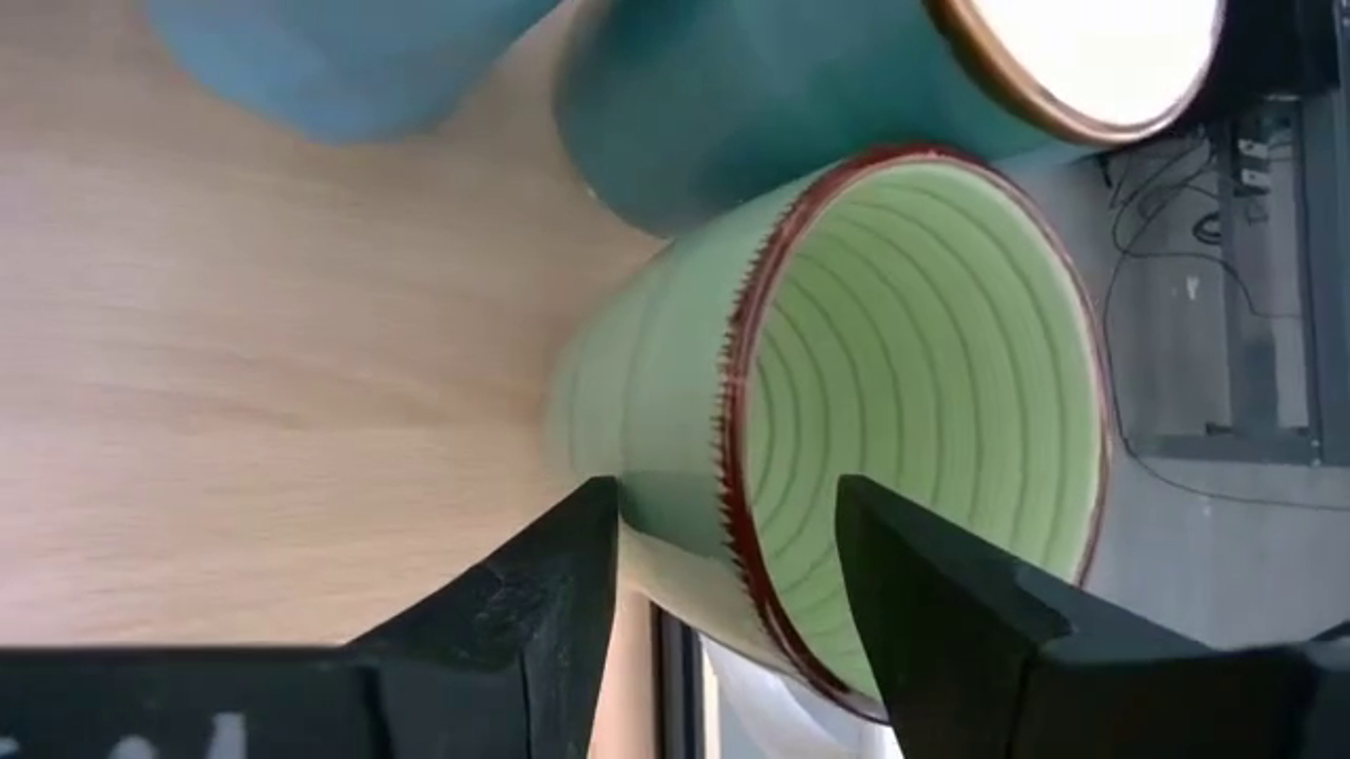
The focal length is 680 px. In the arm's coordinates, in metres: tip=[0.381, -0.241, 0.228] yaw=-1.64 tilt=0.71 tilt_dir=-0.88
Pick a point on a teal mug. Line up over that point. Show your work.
Teal mug: at (844, 104)
Going straight down, the gripper lands at: (537, 480)
Gap right in the picture: about 0.015 m
Gap up in the picture: about 0.066 m
Picture right, in the arm's axes = (cos(yaw), sin(yaw)) = (cos(-1.64), sin(-1.64)) = (-0.069, -0.998)
Picture up, in the arm's axes = (-sin(yaw), cos(yaw)) = (0.998, -0.069)
Move = gap right * picture right + gap up * picture up = 0.015 * (-0.069, -0.998) + 0.066 * (0.998, -0.069) = (0.065, -0.020) m
Goal = tip + move = (0.381, -0.241) + (0.065, -0.020) = (0.446, -0.261) m
Length of the move = sqrt(0.065^2 + (-0.020)^2) = 0.068 m
Lined up before the move (within 0.02 m)? 0.068 >= 0.02, so no
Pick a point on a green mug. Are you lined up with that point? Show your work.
Green mug: at (889, 399)
Going straight down, the gripper lands at: (537, 480)
Gap right in the picture: about 0.050 m
Gap up in the picture: about 0.018 m
Picture right, in the arm's axes = (cos(yaw), sin(yaw)) = (cos(-1.64), sin(-1.64)) = (-0.069, -0.998)
Picture up, in the arm's axes = (-sin(yaw), cos(yaw)) = (0.998, -0.069)
Move = gap right * picture right + gap up * picture up = 0.050 * (-0.069, -0.998) + 0.018 * (0.998, -0.069) = (0.015, -0.051) m
Goal = tip + move = (0.381, -0.241) + (0.015, -0.051) = (0.396, -0.292) m
Length of the move = sqrt(0.015^2 + (-0.051)^2) = 0.053 m
Lined up (within 0.02 m)? 0.053 >= 0.02, so no
